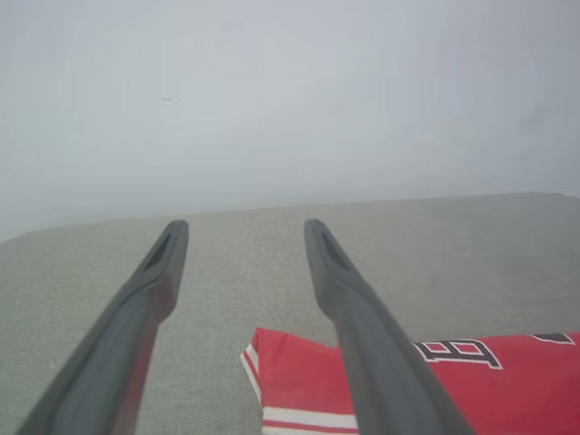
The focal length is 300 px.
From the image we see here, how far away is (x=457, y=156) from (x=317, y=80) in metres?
0.391

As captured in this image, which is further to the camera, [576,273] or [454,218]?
[454,218]

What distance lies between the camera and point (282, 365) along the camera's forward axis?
259mm

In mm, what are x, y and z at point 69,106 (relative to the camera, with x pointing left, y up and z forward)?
(398, 202, 488)

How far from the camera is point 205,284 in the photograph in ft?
1.124

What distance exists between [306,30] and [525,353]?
541 mm

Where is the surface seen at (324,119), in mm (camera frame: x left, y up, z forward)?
(-69, 200, 606)

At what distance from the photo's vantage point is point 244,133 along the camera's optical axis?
0.584 m

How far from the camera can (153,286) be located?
76 millimetres

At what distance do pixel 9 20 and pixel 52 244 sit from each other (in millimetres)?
369

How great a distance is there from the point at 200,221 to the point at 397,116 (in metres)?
0.460

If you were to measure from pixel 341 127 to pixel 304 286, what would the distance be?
1.291ft

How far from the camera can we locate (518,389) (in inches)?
10.44

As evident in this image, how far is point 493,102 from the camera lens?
0.671m

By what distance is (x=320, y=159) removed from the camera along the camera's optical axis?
65.1cm

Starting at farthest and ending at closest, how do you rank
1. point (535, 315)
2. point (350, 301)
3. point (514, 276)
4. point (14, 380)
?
point (514, 276) > point (535, 315) > point (14, 380) > point (350, 301)

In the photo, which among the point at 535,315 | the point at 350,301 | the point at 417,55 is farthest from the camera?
the point at 417,55

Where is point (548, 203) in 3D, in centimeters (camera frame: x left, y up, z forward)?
(-46.4, 2.6, 56.7)

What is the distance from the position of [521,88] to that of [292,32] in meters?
0.520

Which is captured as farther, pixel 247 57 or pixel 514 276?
pixel 247 57

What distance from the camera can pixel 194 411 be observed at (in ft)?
0.750

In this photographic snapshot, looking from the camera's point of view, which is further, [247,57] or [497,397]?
[247,57]

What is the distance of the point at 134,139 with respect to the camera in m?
0.545
